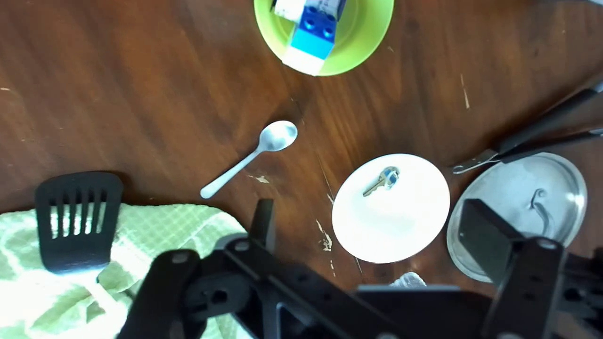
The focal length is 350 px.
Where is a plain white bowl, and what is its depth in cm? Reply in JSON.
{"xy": [390, 230], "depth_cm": 42.4}
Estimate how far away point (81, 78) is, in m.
0.332
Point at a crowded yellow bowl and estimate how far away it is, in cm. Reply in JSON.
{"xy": [365, 43], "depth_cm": 32.2}
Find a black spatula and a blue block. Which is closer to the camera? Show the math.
Black spatula: pixel (77, 252), depth ≈ 34.4 cm
Blue block: pixel (319, 22), depth ≈ 27.8 cm
Depths: 27.8 < 34.4
Closer to the camera: blue block
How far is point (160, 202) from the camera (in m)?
0.386
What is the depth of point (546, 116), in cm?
40.3
